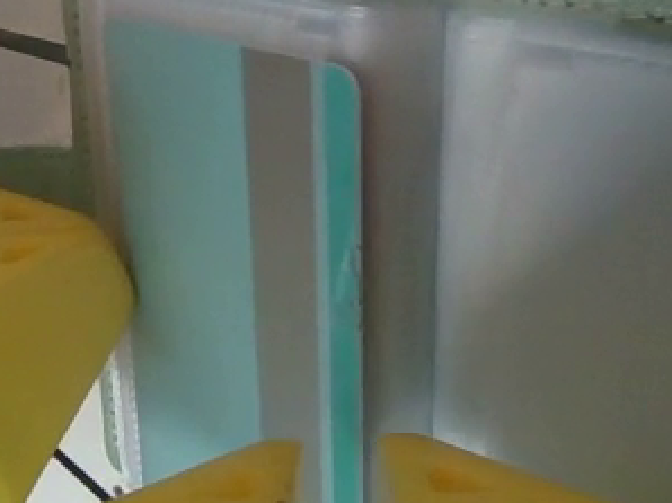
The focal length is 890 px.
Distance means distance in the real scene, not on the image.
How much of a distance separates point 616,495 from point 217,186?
0.06 metres

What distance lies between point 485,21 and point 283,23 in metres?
0.02

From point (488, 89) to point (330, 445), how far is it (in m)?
0.05

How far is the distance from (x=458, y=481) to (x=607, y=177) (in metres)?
0.03

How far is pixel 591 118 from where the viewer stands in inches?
3.22

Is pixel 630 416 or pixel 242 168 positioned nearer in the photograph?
pixel 630 416

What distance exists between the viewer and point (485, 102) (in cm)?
8.9

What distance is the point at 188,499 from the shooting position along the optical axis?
0.256ft

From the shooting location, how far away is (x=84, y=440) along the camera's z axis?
0.20 meters

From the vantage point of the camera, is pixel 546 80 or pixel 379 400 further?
pixel 379 400

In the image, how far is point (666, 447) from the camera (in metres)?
0.09

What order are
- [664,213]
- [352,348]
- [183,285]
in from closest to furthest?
[664,213]
[352,348]
[183,285]

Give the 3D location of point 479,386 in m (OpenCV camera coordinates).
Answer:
(0.016, 0.015, 0.102)

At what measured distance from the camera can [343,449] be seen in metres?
0.11

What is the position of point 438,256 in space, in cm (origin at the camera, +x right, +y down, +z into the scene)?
(1.1, 0.0, 10.0)

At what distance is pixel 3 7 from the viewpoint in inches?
6.90

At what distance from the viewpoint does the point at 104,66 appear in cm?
13.3

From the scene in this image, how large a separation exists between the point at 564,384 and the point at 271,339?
40mm

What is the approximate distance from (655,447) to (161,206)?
0.07 m

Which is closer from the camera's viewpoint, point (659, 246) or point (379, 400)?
point (659, 246)

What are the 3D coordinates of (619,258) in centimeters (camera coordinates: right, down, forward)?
(2.6, 0.0, 8.4)

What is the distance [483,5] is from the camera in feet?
0.29

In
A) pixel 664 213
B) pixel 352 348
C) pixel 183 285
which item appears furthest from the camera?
pixel 183 285
